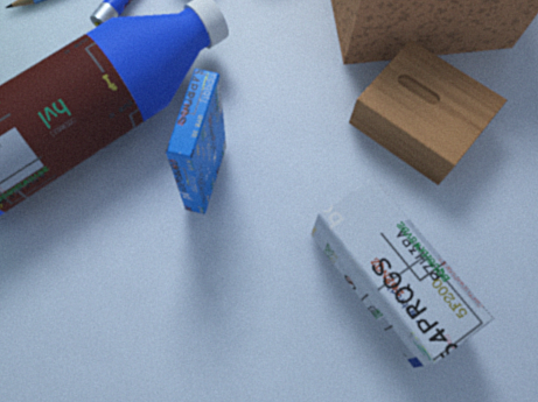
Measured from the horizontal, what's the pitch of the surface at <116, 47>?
7 deg

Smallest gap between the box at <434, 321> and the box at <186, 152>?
0.063 m

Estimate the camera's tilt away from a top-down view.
20 deg

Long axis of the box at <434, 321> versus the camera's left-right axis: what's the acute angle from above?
54 deg

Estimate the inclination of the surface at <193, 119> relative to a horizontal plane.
0 deg

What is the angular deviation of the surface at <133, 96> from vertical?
29 deg

